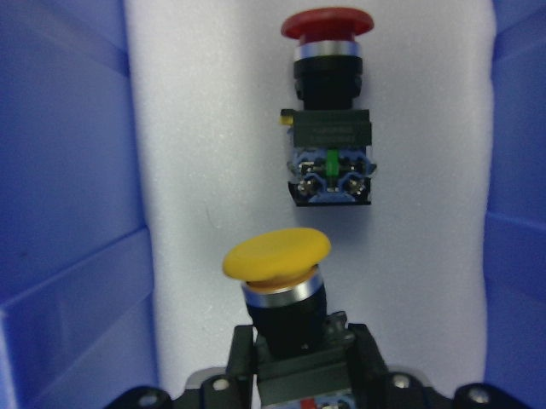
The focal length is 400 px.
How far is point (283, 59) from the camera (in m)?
0.194
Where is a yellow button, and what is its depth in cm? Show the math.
Position in the image: (279, 255)
Opposite edges: (223, 264), (330, 247)
Size in the image = √((330 − 223)² + (264 − 247)²) = 108 px
Real size ≈ 4.1 cm
Distance from the camera = focal length × real size ÷ size in the image = 400 × 4.1 ÷ 108 = 15.2 cm
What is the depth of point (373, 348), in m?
0.131
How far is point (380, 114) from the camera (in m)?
0.197
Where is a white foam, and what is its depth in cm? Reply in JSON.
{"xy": [211, 60], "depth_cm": 19.4}
